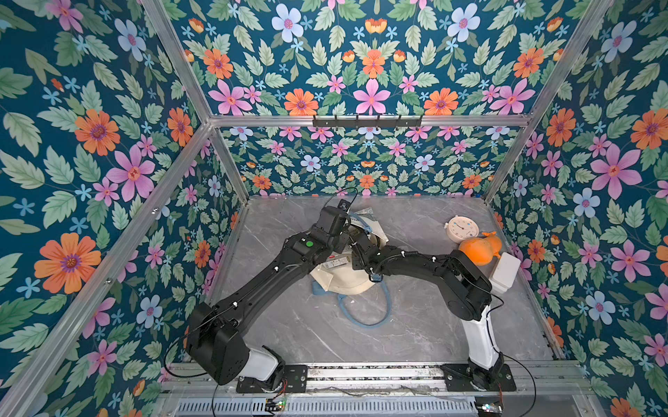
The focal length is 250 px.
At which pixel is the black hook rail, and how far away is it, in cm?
(336, 123), 94.0 cm
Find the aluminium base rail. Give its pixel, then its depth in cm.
(321, 381), 77.2 cm
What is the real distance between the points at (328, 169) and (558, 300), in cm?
99.7
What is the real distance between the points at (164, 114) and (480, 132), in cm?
108.8
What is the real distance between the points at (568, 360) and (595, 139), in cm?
68.8
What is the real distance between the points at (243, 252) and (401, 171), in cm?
76.8
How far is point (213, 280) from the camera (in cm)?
102.6
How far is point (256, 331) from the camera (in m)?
0.857
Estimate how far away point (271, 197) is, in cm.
126.5
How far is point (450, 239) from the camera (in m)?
1.075
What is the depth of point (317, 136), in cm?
102.0
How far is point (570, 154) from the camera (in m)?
0.797
